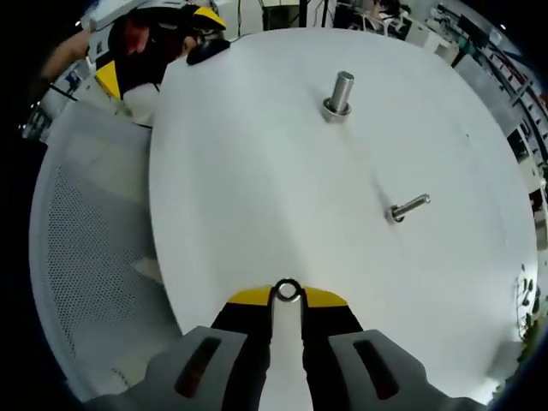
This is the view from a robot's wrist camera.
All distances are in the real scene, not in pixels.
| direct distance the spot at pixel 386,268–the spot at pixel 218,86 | 34 centimetres |
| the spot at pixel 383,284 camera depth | 15 centimetres |
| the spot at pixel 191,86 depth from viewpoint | 24 centimetres |
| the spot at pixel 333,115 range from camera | 19 centimetres |
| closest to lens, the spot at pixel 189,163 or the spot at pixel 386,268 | the spot at pixel 386,268 |
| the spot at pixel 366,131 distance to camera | 20 centimetres |
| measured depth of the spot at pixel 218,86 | 23 centimetres |
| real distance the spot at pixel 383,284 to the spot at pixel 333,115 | 20 centimetres |
